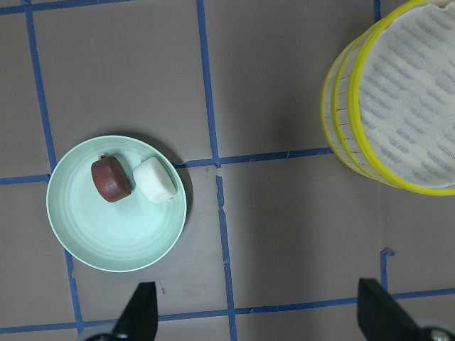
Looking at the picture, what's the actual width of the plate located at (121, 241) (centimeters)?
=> 19.8
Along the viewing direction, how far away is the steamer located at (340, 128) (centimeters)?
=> 39.6
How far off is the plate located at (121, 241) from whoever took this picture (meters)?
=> 0.496
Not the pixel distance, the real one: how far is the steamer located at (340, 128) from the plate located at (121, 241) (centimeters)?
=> 35.0
